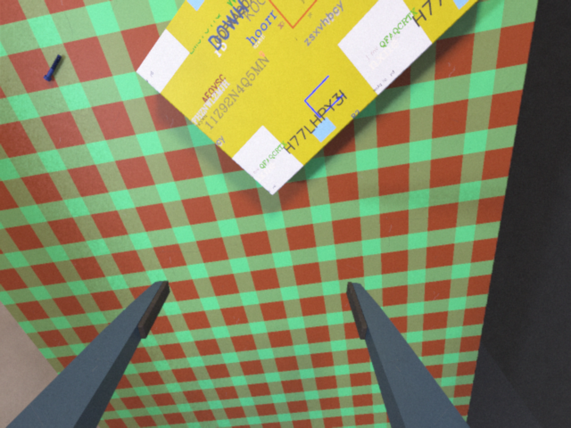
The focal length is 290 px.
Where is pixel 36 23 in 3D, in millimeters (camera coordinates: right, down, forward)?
(-184, -141, 215)

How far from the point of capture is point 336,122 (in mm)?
212

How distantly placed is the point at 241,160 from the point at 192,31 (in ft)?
0.293

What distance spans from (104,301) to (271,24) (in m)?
0.332

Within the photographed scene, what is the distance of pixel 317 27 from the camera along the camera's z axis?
0.612 feet

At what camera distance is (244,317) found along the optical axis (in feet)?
1.123

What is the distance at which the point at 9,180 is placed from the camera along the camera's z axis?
0.883ft

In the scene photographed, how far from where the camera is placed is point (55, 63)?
22.3cm

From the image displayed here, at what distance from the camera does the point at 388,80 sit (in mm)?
200

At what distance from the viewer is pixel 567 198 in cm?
60.2

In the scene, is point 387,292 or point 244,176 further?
point 387,292

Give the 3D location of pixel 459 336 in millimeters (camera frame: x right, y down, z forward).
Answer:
(212, 149, 353)

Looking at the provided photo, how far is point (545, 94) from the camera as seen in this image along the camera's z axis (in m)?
0.617

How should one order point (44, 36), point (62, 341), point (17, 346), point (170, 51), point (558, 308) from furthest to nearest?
1. point (558, 308)
2. point (17, 346)
3. point (62, 341)
4. point (44, 36)
5. point (170, 51)

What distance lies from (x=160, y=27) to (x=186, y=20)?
45mm

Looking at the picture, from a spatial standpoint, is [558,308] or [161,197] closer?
[161,197]

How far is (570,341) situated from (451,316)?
0.566 metres
